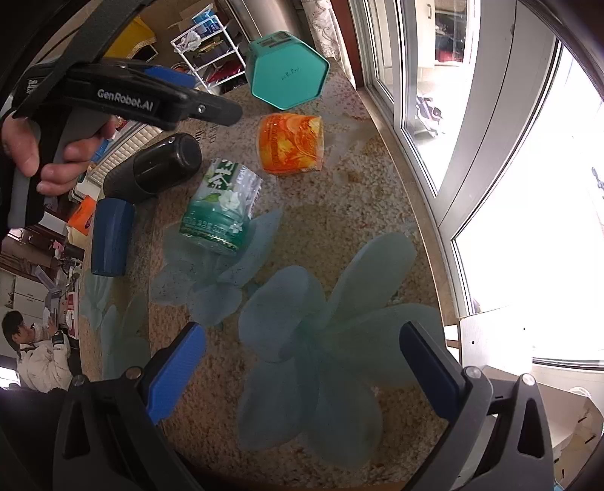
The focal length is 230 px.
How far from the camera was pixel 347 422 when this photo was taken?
0.16m

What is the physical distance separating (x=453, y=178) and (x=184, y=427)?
869 mm

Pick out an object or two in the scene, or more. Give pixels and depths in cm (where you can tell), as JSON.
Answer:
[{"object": "sliding glass door", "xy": [434, 94]}, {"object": "black cup", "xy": [159, 169], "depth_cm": 24.6}, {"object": "person", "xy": [34, 355]}, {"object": "blue cup", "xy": [111, 237], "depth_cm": 25.8}]

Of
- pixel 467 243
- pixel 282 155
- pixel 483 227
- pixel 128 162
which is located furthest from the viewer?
pixel 467 243

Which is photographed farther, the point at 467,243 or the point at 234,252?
the point at 467,243

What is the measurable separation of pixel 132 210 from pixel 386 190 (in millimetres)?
371

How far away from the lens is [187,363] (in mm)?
86

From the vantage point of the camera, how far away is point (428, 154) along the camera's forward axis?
3.234 ft

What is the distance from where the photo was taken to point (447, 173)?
636 mm

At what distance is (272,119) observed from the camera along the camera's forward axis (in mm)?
187

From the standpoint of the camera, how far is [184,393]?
0.670ft

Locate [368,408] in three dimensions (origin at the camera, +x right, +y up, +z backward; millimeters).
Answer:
(53, -126, -157)

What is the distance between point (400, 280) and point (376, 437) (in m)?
0.14

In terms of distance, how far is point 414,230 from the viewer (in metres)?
0.19

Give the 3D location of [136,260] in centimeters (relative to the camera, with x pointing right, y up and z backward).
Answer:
(-25.4, -0.6, -28.5)

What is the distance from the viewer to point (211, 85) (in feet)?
3.90

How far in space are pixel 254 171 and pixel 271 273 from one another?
127mm

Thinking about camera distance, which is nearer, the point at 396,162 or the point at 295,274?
the point at 295,274
